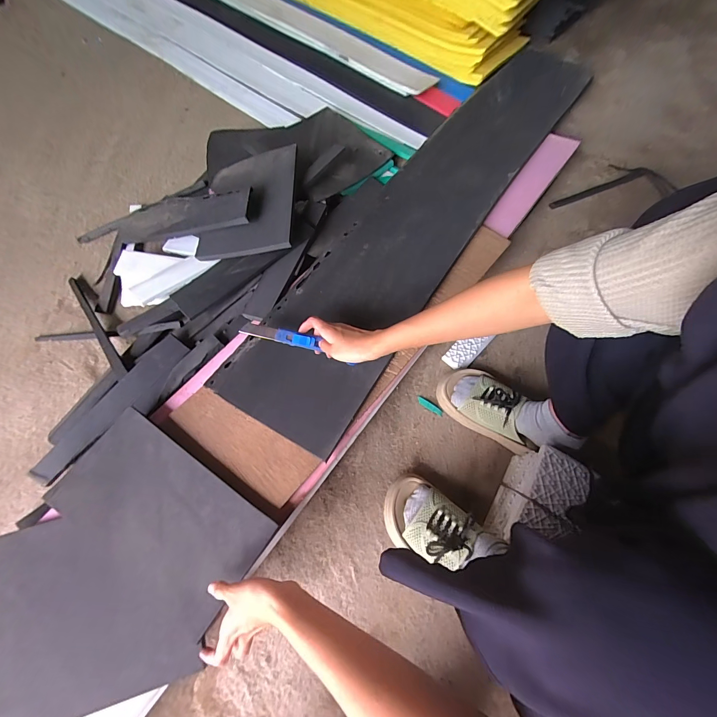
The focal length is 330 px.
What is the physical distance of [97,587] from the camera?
0.417 metres

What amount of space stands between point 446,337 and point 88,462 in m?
0.520

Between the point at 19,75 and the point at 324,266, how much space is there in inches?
42.27

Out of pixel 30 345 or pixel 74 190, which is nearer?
pixel 30 345

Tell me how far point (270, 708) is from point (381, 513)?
0.928 ft

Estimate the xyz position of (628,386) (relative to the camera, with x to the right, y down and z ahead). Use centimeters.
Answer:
(32.6, 3.4, 40.2)

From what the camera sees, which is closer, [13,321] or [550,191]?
[13,321]

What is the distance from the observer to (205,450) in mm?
489

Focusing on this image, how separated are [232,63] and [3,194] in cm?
64.0

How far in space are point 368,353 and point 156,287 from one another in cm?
42.3

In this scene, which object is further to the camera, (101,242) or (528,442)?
(101,242)

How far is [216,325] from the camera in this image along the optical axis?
1.944 ft

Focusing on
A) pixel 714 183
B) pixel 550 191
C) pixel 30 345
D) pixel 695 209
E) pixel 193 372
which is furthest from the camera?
pixel 550 191

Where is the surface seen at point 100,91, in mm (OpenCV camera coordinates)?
(-708, -733, 911)

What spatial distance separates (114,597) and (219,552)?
0.134 meters

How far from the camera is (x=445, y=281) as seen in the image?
24.81 inches

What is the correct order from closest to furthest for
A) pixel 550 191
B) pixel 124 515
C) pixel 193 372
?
pixel 124 515 → pixel 193 372 → pixel 550 191

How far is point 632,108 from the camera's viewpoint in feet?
3.373

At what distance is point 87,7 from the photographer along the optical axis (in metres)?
1.043

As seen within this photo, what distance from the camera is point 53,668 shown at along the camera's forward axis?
0.388 meters

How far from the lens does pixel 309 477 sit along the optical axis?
0.489 m

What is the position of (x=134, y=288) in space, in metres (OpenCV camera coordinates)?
(-0.395, -0.122, 0.584)

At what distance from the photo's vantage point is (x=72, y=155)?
2.600ft
